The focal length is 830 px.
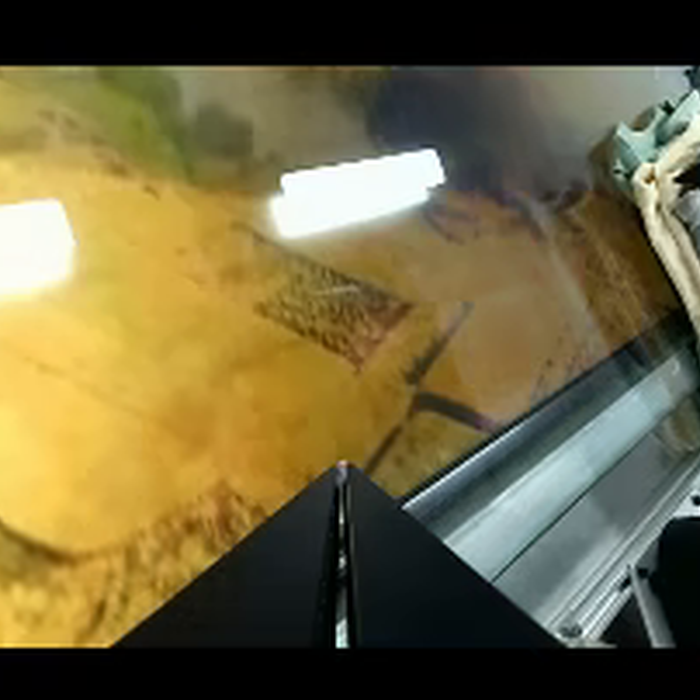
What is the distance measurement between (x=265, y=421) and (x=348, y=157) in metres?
0.18

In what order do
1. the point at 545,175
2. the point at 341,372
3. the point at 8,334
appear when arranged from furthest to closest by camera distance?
the point at 545,175
the point at 341,372
the point at 8,334

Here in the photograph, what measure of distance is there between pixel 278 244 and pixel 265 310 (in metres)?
0.04

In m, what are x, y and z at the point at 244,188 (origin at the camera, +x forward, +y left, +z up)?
(0.429, 0.054, 0.083)

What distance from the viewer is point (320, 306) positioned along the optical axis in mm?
453

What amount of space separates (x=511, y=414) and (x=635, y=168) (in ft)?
1.02

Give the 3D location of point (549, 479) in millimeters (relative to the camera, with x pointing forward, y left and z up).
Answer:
(581, -139, -91)

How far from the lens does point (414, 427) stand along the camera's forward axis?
1.606ft

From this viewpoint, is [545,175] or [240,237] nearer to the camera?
[240,237]

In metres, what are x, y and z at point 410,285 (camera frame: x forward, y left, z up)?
(0.516, -0.037, 0.040)

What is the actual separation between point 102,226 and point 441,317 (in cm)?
23.9

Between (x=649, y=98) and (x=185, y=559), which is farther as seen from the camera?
(x=649, y=98)

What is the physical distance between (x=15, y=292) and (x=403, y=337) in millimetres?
239

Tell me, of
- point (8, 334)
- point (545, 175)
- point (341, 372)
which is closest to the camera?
point (8, 334)

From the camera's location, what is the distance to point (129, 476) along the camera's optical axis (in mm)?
347

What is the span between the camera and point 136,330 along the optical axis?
364 millimetres

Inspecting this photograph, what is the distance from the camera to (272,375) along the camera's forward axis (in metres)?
0.42

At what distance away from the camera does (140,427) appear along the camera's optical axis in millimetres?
355

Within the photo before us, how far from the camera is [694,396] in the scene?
2.614ft

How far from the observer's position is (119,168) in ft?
1.23

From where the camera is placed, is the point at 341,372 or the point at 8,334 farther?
the point at 341,372

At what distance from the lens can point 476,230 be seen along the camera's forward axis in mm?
583

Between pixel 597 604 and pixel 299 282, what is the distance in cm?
29.7
